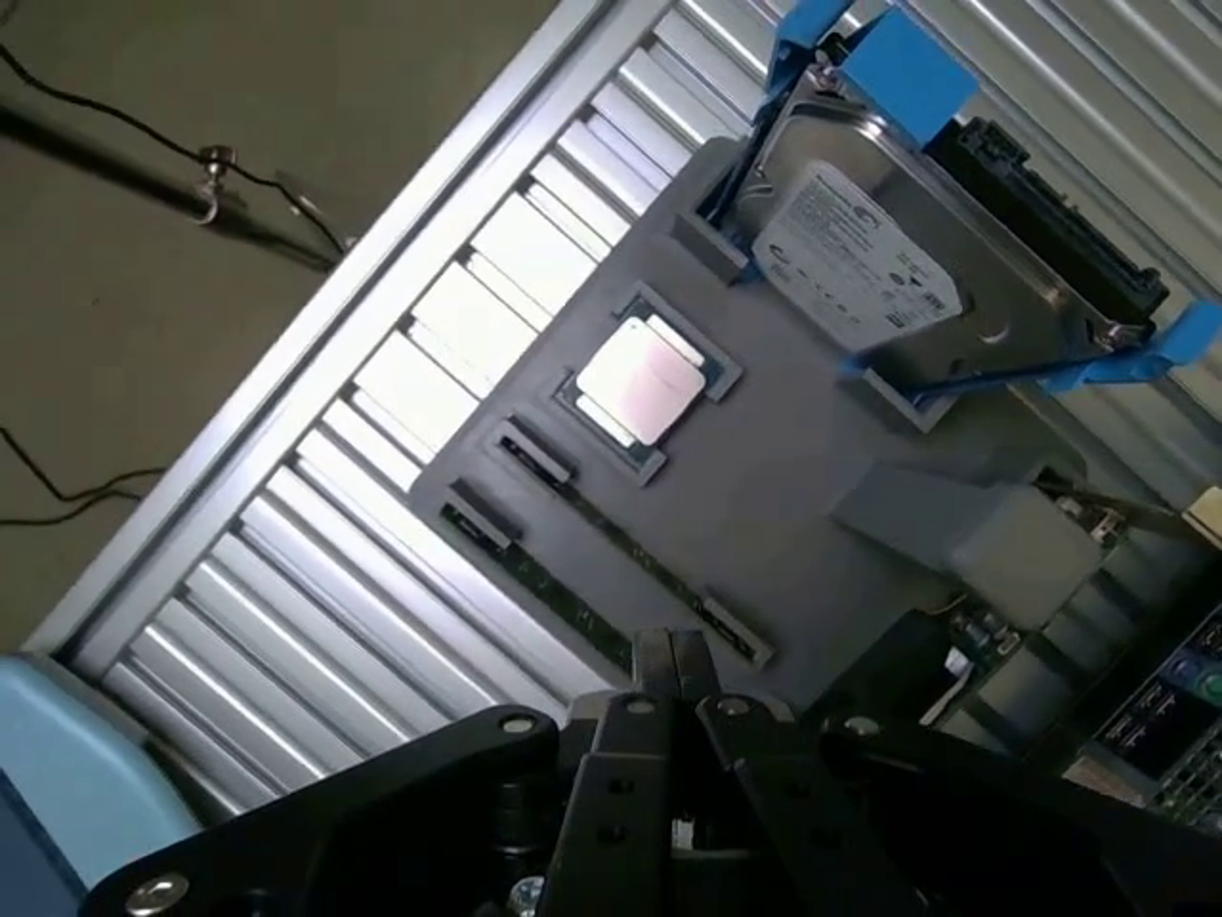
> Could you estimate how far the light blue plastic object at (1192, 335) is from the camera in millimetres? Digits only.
159
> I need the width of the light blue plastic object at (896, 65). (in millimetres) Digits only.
26
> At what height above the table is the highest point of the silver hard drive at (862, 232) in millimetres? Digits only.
153
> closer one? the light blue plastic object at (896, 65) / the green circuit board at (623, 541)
light blue plastic object
